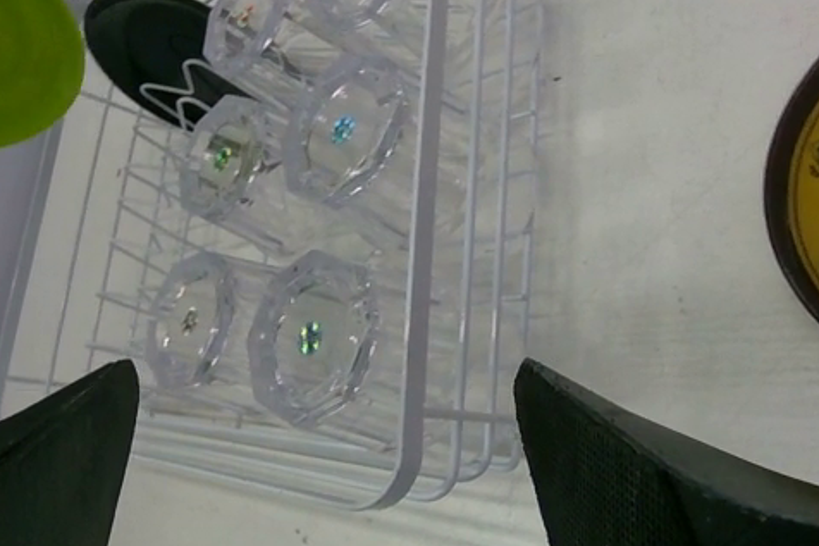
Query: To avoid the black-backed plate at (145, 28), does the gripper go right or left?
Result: right
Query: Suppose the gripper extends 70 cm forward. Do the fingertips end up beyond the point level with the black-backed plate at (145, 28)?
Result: yep
